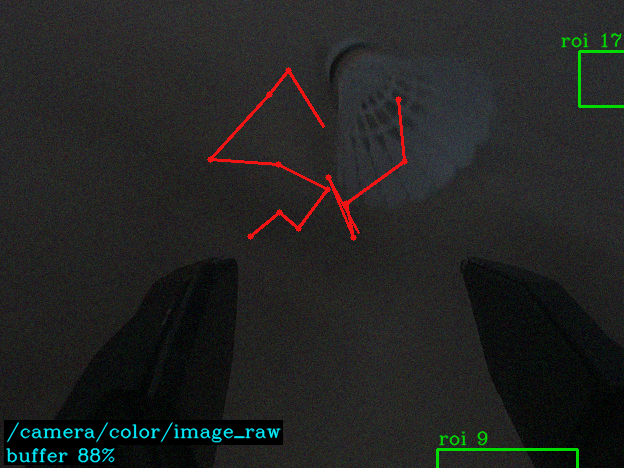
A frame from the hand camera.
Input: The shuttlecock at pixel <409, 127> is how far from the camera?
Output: The camera is 188 millimeters from the shuttlecock at pixel <409, 127>.
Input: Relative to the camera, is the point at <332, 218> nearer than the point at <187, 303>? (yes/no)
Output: No.
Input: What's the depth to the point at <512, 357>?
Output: Depth: 78 millimeters.
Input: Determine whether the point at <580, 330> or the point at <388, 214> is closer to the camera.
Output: The point at <580, 330>, I think.
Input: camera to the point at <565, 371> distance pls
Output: It's 63 millimeters away.
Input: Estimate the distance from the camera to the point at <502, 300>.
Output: About 82 millimeters.
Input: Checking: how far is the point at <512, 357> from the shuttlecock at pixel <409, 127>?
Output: Close to 135 millimeters.
